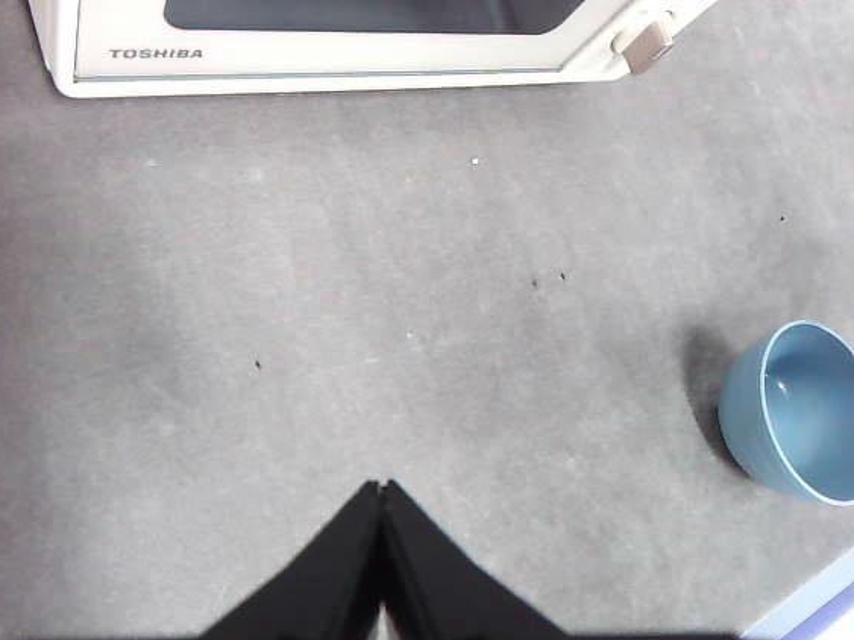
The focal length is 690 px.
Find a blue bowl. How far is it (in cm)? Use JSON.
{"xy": [788, 387], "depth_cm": 50.0}
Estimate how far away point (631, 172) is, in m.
0.503
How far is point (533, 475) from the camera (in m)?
0.406
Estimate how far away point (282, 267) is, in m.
0.370
